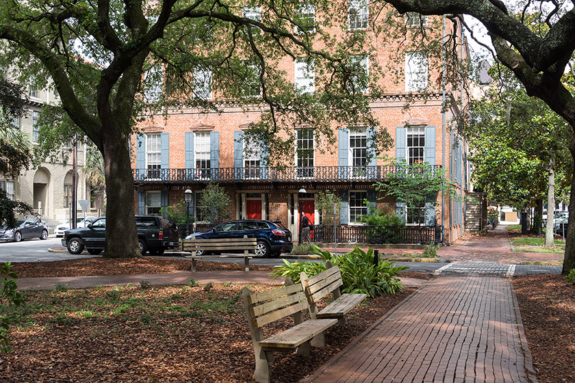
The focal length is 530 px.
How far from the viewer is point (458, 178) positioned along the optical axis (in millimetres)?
37344

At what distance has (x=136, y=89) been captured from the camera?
1852 centimetres

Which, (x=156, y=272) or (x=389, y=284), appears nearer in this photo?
(x=389, y=284)

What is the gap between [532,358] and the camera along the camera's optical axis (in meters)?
6.42

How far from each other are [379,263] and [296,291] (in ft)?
19.7

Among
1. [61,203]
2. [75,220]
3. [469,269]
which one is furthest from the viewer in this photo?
[61,203]

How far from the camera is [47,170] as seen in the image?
5156 cm

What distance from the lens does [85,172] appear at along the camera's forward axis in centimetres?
5606

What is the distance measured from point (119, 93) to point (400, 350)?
13.9 meters

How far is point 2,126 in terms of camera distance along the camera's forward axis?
20078 millimetres

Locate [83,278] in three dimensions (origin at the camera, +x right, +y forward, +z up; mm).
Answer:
(-5029, 13148, -2155)

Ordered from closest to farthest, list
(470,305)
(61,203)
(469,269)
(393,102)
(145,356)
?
1. (145,356)
2. (470,305)
3. (469,269)
4. (393,102)
5. (61,203)

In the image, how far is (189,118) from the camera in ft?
112

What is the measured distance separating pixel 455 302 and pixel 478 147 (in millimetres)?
32478

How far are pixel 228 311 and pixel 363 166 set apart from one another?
909 inches

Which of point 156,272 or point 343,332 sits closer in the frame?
point 343,332

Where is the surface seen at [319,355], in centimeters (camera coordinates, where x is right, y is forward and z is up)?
(38, 637, -196)

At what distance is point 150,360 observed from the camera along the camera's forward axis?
5.69 meters

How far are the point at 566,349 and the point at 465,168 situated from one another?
42.2 metres

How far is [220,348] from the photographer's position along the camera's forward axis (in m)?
6.30

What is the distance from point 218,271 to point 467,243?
75.6 feet

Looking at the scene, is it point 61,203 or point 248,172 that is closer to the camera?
point 248,172

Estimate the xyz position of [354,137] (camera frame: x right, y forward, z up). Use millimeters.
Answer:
(3943, 31453, 3215)
